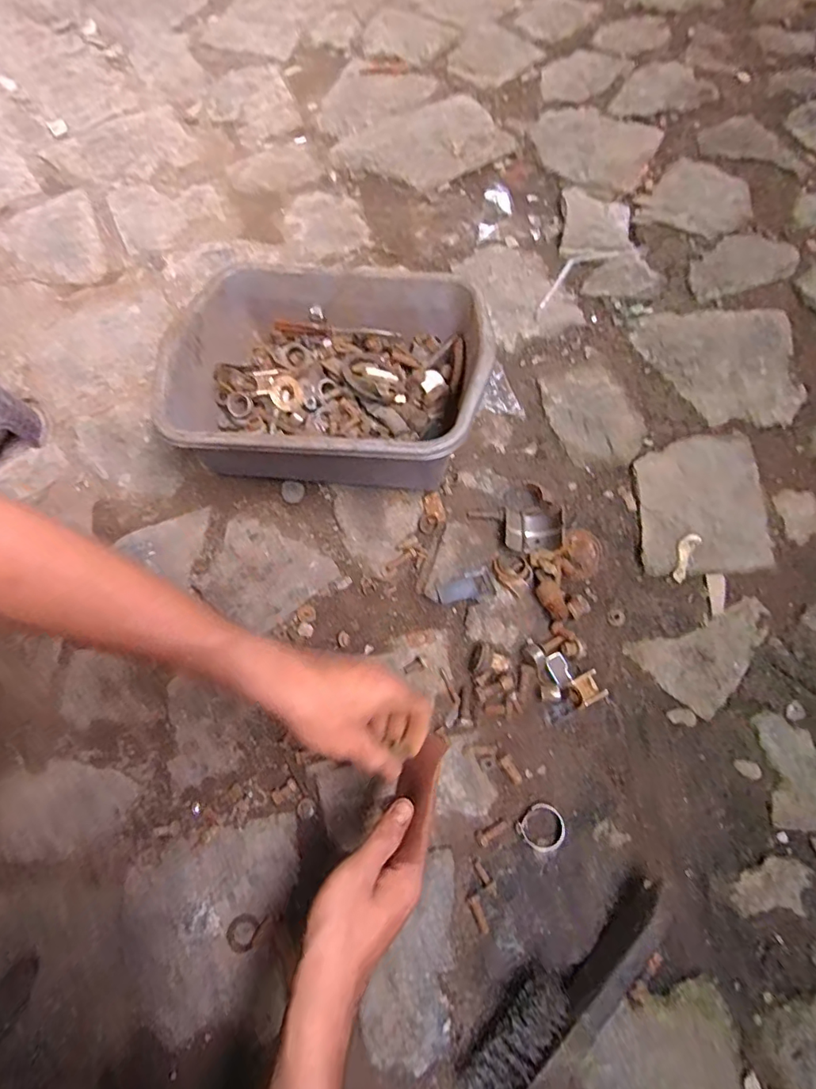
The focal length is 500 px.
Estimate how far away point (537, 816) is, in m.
0.457
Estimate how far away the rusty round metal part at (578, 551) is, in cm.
55.9
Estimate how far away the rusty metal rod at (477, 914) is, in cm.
44.3
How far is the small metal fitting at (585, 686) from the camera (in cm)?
51.1
